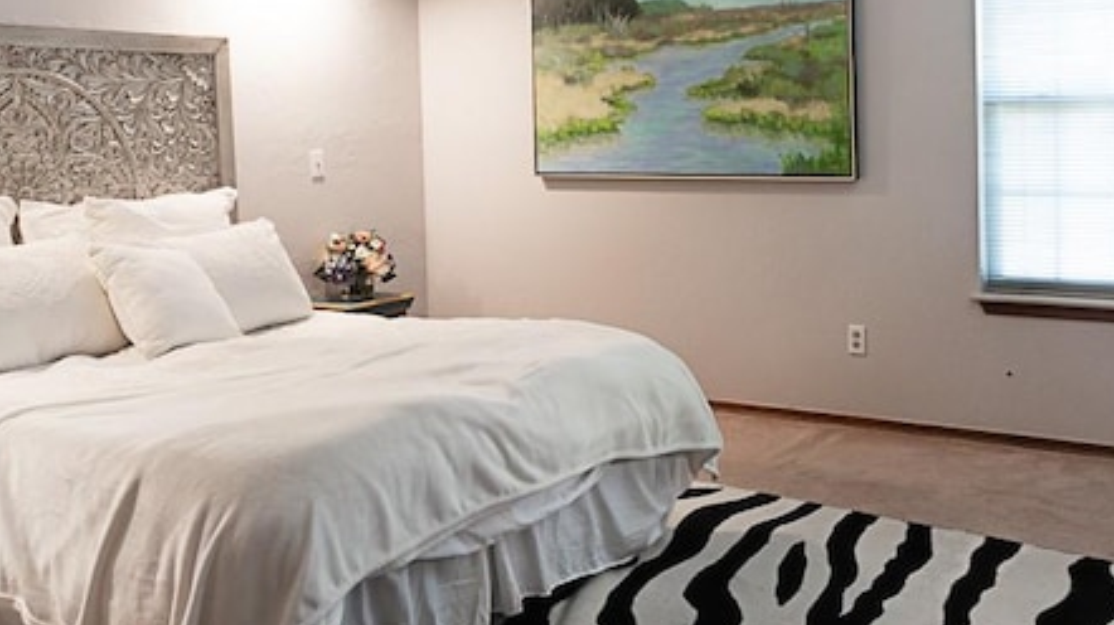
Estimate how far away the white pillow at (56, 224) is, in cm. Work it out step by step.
Edges: (17, 222), (87, 222)
Actual size ~ 23.1 cm
Size in the image = 87 - 17 = 70 px
Focal length ~ 1180 px
Depth = focal length * actual size / size in the image = 1180 * 23.1 / 70 = 389.4 cm
